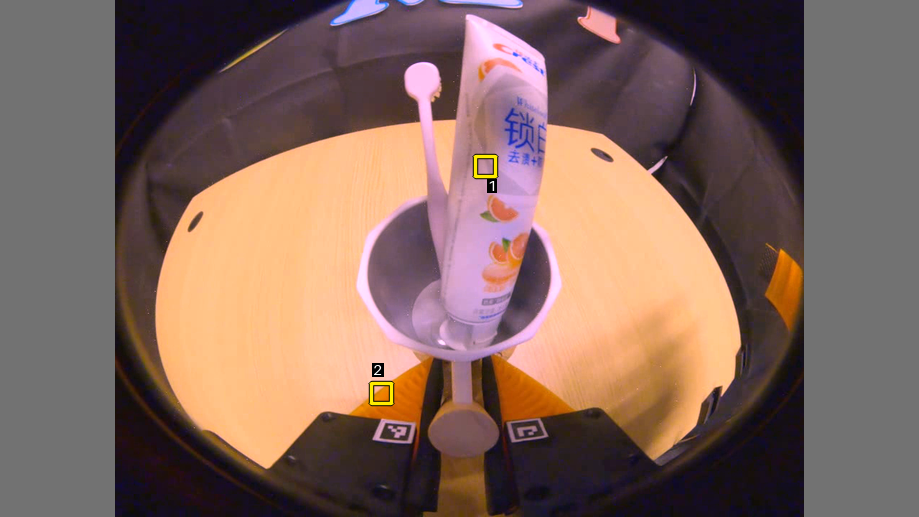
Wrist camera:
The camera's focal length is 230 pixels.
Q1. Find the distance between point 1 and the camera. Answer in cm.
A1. ~7.0 centimetres

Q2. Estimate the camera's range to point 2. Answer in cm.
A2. ~9.2 centimetres

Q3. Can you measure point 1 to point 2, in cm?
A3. ~12.4 centimetres

